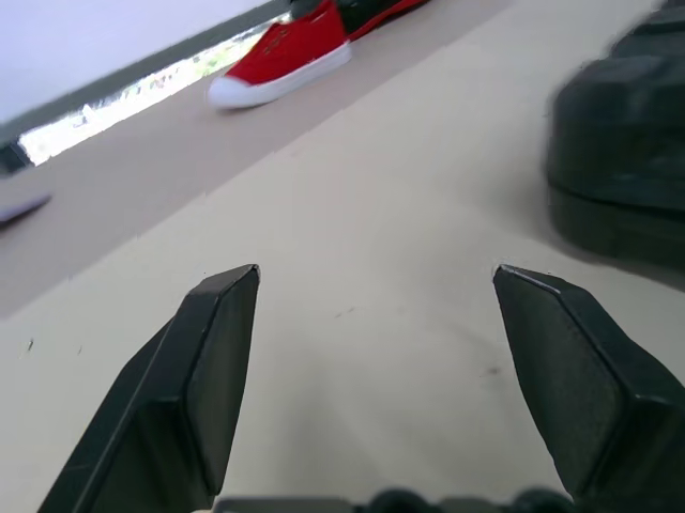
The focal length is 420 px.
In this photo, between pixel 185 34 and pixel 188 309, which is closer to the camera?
pixel 188 309

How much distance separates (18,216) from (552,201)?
445 millimetres

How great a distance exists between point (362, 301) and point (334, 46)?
35.4cm

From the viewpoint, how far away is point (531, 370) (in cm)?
8.4

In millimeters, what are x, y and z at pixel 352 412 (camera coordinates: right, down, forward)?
(3, 47, 128)

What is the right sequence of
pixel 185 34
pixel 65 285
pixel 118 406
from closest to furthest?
pixel 118 406 → pixel 65 285 → pixel 185 34

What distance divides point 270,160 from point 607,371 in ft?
0.889

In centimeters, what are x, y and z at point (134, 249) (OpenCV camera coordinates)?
(-13.1, -0.4, 26.5)

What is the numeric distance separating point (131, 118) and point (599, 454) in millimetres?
615

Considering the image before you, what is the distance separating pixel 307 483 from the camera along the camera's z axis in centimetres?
11.4

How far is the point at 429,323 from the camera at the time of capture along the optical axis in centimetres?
14.4

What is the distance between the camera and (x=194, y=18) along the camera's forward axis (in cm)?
69.9

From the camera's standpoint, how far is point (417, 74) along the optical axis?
34.9 cm

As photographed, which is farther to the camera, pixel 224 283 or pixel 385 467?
pixel 385 467

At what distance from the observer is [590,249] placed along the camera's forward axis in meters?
0.152

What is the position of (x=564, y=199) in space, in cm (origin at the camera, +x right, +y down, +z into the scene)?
(8.1, -2.1, 15.1)

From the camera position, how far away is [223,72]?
54.9 cm

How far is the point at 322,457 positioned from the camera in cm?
11.9

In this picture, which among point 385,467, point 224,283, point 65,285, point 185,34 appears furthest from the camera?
point 185,34

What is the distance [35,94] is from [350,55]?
47.6 centimetres

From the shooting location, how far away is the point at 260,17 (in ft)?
2.489

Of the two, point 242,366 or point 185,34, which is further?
point 185,34

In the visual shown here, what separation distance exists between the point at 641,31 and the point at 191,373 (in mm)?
185
